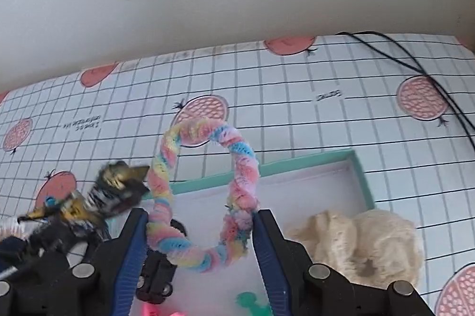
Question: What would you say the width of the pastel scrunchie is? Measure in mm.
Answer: 48

